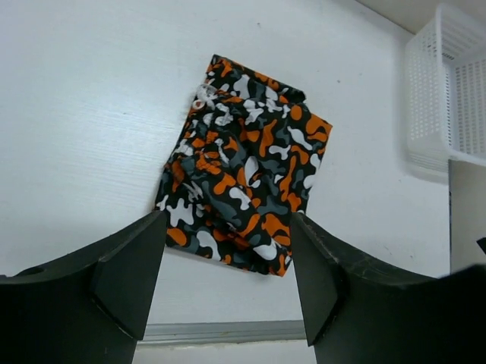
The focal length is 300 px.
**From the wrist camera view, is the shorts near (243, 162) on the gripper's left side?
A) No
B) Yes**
A)

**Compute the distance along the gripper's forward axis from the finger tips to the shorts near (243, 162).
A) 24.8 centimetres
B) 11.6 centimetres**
A)

